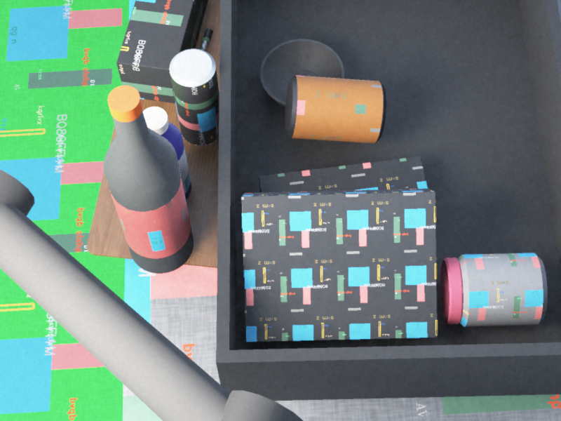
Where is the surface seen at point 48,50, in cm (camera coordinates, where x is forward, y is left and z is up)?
(229.9, 49.4, 34.0)

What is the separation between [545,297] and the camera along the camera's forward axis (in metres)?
1.155

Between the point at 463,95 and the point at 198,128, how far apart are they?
33.8 cm

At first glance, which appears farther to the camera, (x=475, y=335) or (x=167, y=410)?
(x=475, y=335)

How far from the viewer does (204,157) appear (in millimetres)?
1331

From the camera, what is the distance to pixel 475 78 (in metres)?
1.375

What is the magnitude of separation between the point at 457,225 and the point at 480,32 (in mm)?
288

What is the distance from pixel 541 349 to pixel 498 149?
0.328m

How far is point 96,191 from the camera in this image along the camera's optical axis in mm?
2131

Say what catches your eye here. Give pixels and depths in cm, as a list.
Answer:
- box [339, 264]: 115.2 cm
- jar [494, 290]: 115.2 cm

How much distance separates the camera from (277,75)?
1.373 meters

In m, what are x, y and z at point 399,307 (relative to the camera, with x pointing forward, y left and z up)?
(1.155, -0.127, -0.104)

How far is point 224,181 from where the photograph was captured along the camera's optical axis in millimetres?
1175

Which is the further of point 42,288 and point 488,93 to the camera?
point 488,93

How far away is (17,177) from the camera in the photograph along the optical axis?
215.0 cm

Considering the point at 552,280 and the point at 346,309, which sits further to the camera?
the point at 552,280

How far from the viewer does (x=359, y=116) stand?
4.108 feet

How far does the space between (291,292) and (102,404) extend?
87.3 cm
